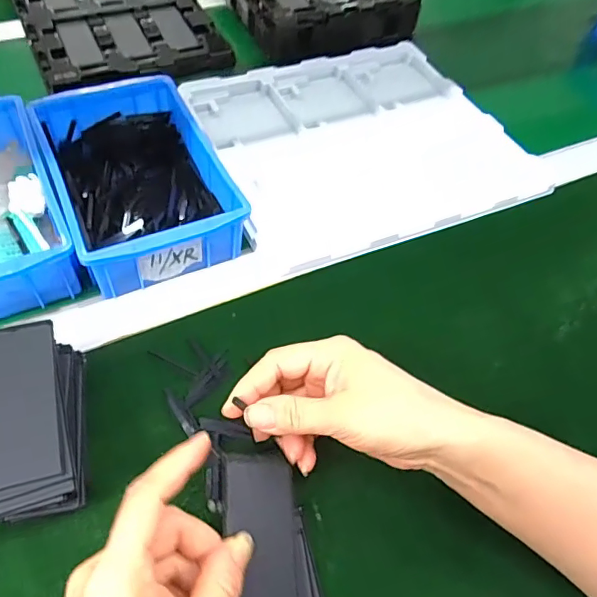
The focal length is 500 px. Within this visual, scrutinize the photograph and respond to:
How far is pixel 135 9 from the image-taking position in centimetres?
63.3

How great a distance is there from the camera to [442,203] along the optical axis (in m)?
0.497

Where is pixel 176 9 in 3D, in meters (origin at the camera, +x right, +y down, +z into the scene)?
(-0.160, -0.375, 0.641)

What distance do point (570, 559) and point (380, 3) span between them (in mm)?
640

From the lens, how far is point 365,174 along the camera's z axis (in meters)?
0.517

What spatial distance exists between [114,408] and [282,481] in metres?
0.132

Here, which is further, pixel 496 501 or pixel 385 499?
pixel 385 499

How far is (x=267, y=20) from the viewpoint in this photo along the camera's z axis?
0.607 meters

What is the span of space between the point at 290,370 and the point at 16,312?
23.5 centimetres

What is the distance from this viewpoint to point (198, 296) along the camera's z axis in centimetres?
40.3

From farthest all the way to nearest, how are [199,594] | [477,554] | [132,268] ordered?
1. [132,268]
2. [477,554]
3. [199,594]

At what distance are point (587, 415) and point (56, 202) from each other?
0.432 meters

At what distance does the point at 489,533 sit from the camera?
12.55 inches

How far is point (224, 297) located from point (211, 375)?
0.072 m

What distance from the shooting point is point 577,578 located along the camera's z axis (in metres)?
0.294

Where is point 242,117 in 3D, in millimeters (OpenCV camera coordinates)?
(-62, -198, 544)

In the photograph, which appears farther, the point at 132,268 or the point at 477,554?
the point at 132,268

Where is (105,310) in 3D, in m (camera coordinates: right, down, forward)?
(-0.156, 0.010, 0.391)

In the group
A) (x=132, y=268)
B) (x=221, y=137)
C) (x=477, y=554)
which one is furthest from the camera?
(x=221, y=137)

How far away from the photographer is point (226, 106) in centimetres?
55.1

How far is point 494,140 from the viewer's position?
1.830 feet

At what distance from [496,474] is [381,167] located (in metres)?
0.344
